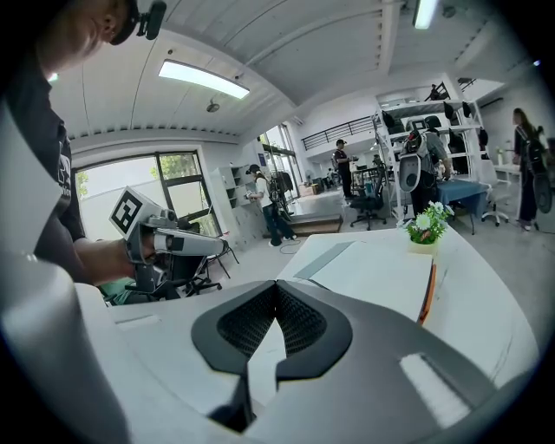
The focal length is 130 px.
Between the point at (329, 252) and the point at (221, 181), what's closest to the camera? Should be the point at (329, 252).
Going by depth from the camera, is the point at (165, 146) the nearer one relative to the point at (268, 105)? yes
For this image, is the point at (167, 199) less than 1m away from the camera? no
